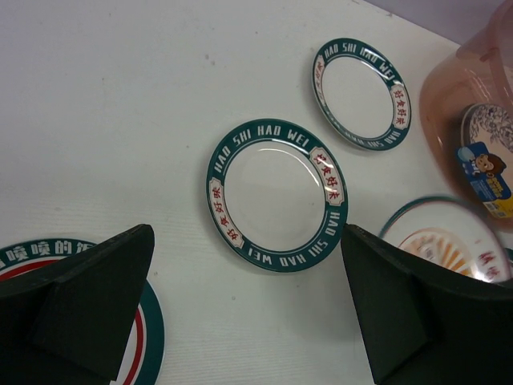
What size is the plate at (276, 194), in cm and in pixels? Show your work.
Physical size ≈ 19.5 cm
Edge pixels: (242, 125), (312, 265)
Size in the image = √((312 - 242)² + (265 - 125)²) = 157 px
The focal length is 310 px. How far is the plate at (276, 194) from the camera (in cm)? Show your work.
Depth = focal length · physical size / size in the image = 310 · 19.5 / 157 = 38.5 cm
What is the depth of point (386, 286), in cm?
9.9
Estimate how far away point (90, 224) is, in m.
0.318
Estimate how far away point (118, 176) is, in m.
0.339
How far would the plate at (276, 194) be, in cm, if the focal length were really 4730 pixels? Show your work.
Depth = focal length · physical size / size in the image = 4730 · 19.5 / 157 = 587.5 cm
